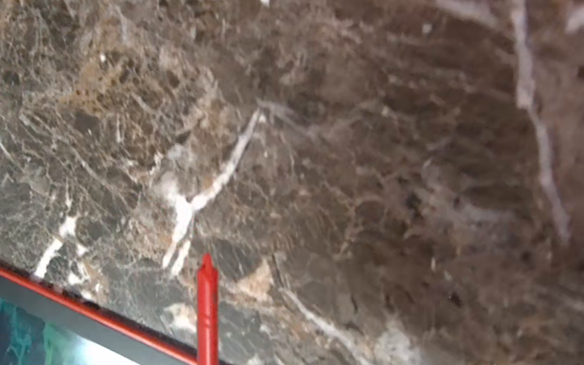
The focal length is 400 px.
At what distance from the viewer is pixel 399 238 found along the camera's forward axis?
0.500ft

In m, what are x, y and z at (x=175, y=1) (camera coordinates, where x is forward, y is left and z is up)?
(0.172, 0.050, 0.069)

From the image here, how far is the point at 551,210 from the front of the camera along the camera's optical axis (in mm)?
148

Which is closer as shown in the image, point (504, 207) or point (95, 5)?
point (504, 207)

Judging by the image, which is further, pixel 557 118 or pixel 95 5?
pixel 95 5

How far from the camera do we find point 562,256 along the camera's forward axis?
0.146 m

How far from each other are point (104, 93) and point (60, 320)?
0.099 m

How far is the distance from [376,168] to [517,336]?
6.8cm

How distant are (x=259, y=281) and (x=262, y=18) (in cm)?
9.4

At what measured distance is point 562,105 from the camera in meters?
0.151

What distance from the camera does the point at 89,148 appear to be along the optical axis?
172mm

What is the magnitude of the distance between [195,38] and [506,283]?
0.461ft

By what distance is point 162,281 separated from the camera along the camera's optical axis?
162 mm

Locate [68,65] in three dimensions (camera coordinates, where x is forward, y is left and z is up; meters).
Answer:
(0.177, 0.103, 0.051)

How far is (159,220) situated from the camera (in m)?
0.164

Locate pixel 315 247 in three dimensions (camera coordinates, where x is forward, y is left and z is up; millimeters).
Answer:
(156, -8, -23)

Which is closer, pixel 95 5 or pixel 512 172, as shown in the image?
pixel 512 172

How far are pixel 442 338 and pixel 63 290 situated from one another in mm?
158

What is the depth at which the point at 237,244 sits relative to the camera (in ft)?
0.523

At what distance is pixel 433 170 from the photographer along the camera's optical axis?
0.154 metres
